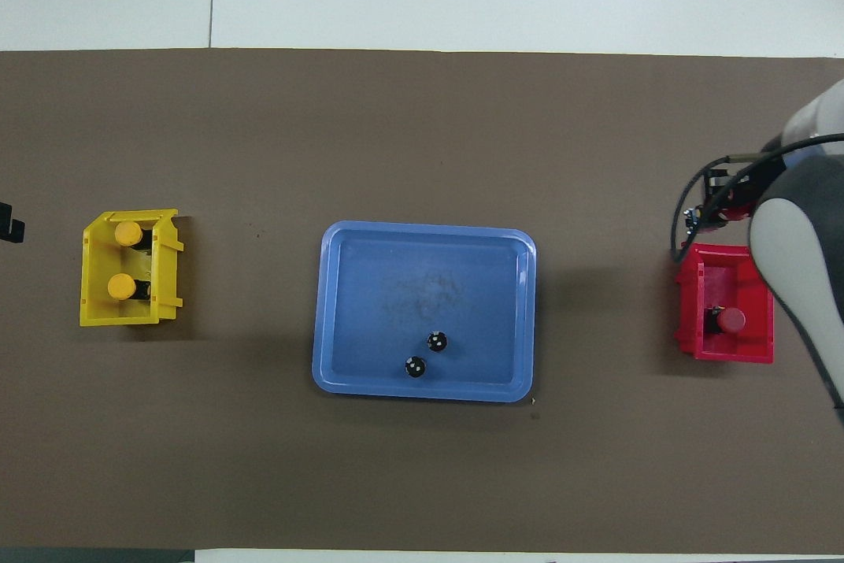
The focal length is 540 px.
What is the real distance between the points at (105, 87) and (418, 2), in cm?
53.8
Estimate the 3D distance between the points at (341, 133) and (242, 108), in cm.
16.7
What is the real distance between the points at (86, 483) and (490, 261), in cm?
70.2
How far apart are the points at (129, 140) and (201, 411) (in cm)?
45.6
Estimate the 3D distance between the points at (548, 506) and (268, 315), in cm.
52.1
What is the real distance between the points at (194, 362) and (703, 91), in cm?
92.9
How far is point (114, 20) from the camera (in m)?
0.914
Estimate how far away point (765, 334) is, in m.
0.782
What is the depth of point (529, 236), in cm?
85.5
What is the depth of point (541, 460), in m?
0.822
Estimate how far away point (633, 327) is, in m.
0.848
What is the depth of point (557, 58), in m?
0.896
